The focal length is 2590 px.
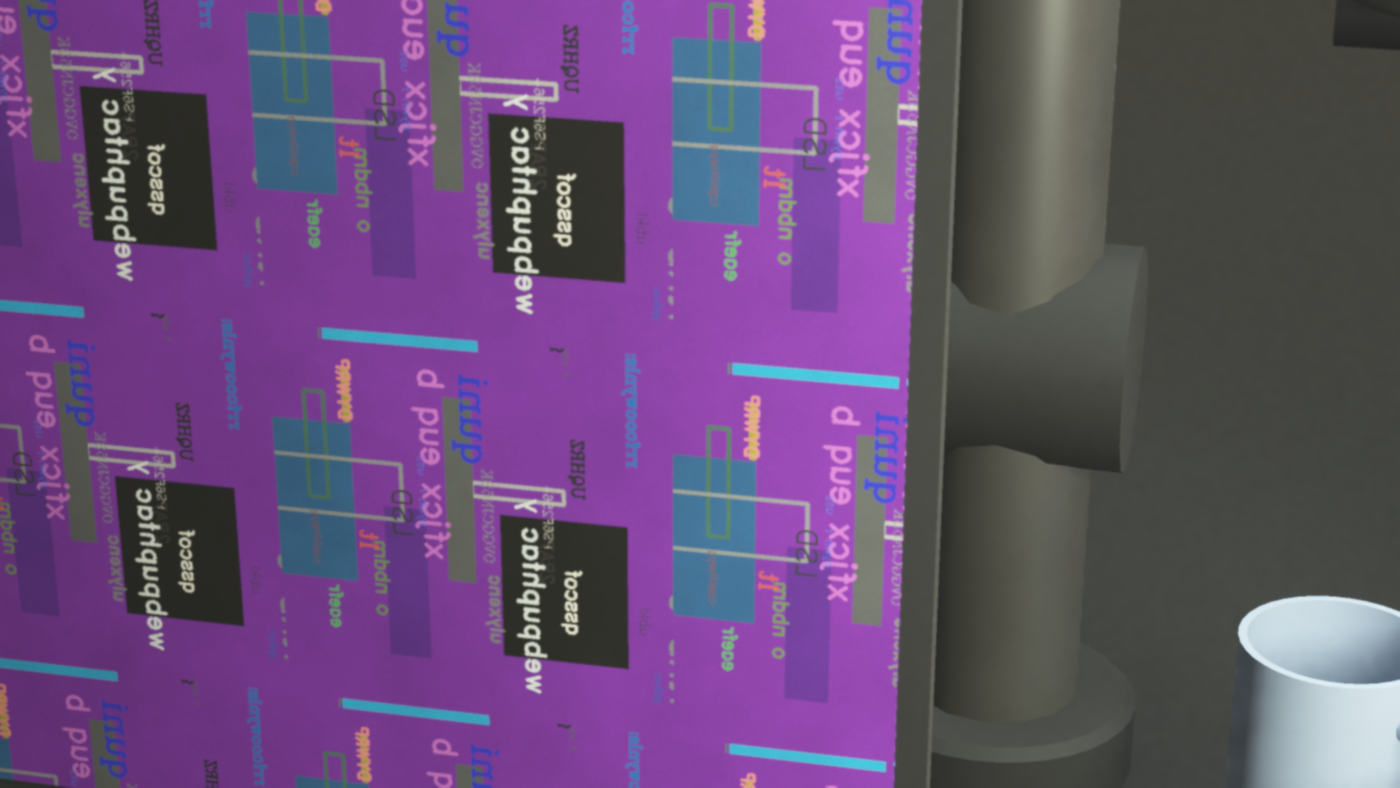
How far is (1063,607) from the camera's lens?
97.7cm

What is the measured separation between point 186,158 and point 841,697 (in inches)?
8.95

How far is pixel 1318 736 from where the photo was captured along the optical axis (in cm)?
89.7

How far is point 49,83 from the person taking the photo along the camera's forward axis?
0.688 m

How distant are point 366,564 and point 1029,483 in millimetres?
313

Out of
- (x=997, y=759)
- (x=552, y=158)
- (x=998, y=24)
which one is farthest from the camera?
(x=997, y=759)

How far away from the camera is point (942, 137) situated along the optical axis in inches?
25.13

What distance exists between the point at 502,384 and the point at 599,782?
12.1cm

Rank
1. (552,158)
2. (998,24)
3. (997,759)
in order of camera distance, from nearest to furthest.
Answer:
1. (552,158)
2. (998,24)
3. (997,759)

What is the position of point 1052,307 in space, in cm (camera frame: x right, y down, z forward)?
(12.5, -3.1, 92.1)

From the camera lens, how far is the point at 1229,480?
1282mm

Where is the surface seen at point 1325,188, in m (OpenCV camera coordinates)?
(0.417, -0.137, 1.724)

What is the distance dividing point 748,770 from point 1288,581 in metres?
0.526

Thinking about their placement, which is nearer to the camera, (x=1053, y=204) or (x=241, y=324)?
(x=241, y=324)

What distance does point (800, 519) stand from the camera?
68.5 cm

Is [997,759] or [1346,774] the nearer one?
[1346,774]

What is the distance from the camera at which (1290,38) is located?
2095 mm

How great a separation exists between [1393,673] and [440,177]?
0.450 meters

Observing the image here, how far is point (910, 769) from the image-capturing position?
2.317 feet

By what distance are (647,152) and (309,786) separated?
0.734 feet

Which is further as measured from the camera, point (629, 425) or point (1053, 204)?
point (1053, 204)

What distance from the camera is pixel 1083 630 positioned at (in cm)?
113.2

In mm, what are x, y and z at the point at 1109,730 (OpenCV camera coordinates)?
(156, 128, 984)
